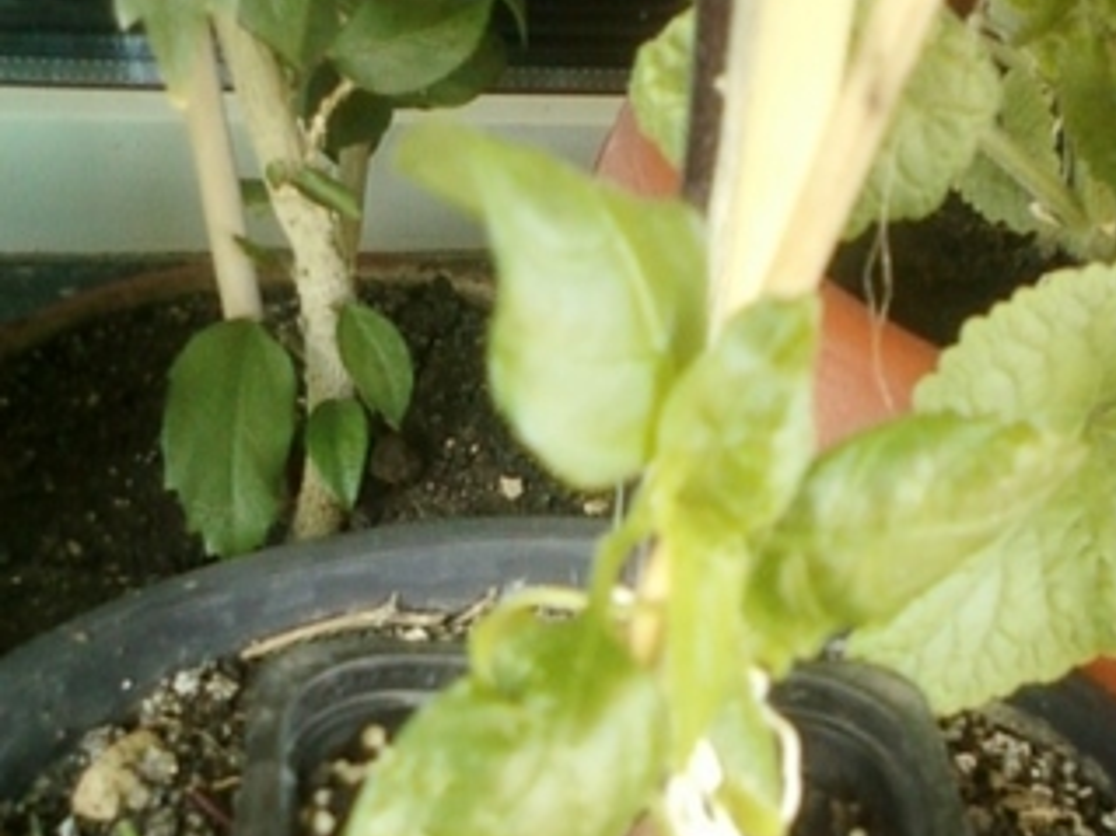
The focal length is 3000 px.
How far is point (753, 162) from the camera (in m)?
0.29
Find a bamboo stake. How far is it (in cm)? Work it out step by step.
Location: (218, 187)
Edges: (204, 29), (239, 316)
Size in the image = √((239 − 204)² + (316 − 29)²) = 289 px
True size ≈ 4.7 cm
Distance = focal length × true size ÷ size in the image = 3000 × 4.7 ÷ 289 = 48.8 cm
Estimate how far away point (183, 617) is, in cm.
41.5
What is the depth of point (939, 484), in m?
0.28
